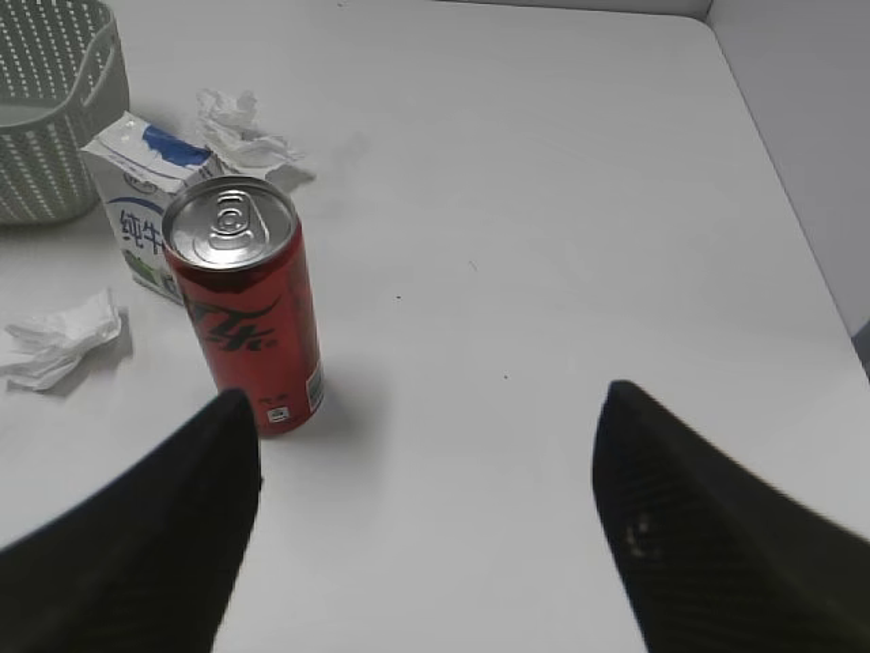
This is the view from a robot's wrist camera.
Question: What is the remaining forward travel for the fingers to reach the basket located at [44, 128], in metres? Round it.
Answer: roughly 0.29m

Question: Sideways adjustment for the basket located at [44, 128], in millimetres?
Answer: 214mm to the left

